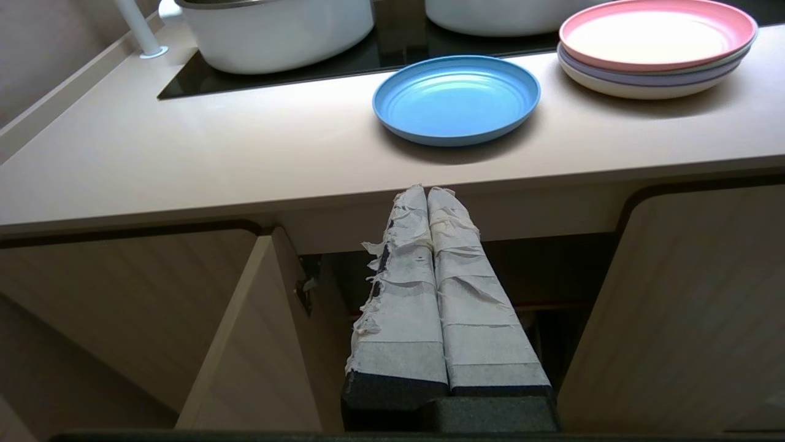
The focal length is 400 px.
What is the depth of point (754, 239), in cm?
45.3
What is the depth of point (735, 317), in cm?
57.2
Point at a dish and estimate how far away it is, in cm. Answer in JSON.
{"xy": [457, 99], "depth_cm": 50.5}
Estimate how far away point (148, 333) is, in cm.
62.2
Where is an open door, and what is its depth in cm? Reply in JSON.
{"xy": [245, 332], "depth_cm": 37.9}
